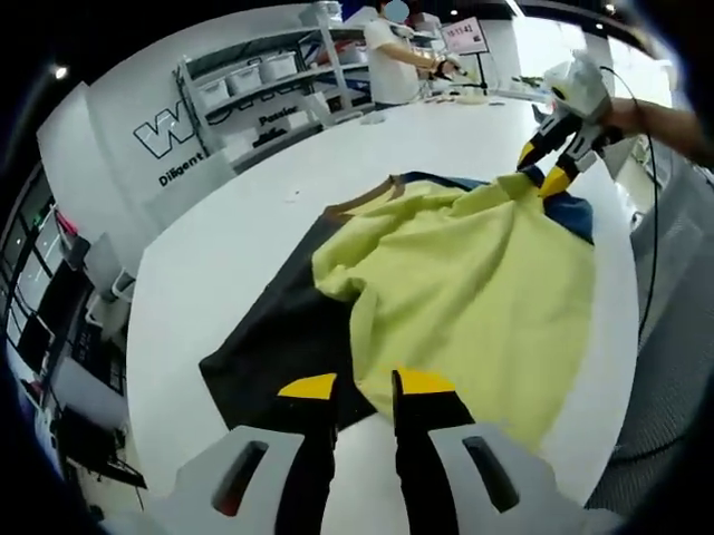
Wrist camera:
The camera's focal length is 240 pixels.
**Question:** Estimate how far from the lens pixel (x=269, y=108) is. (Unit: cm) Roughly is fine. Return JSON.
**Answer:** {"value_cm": 216}

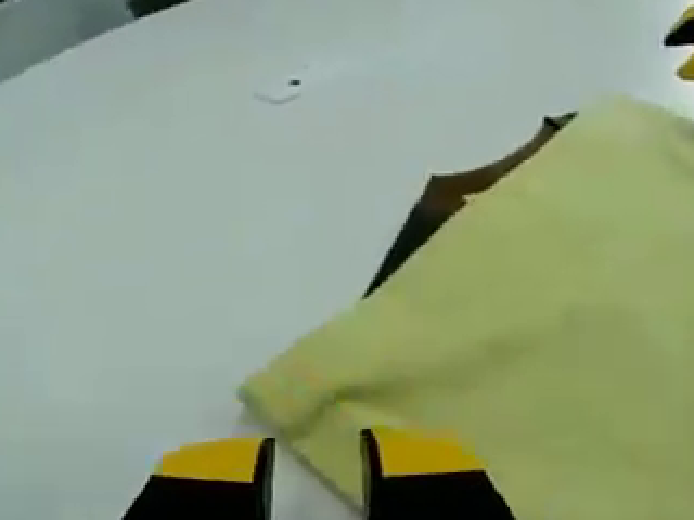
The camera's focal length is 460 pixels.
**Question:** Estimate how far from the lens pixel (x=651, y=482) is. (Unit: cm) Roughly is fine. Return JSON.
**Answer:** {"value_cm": 12}

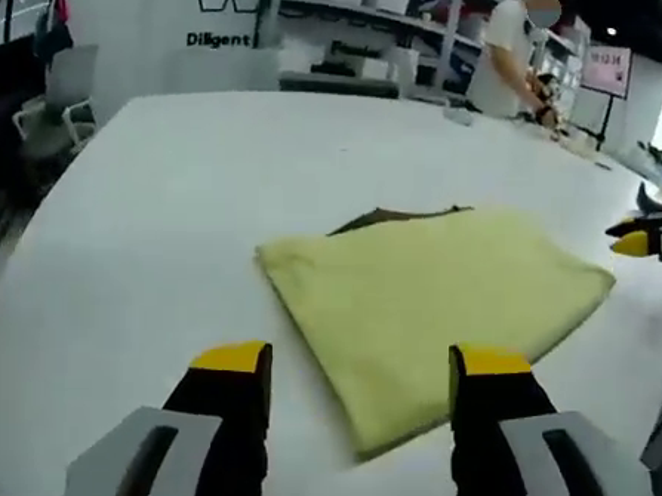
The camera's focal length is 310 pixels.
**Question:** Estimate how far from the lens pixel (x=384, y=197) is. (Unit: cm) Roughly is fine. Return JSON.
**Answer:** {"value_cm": 41}

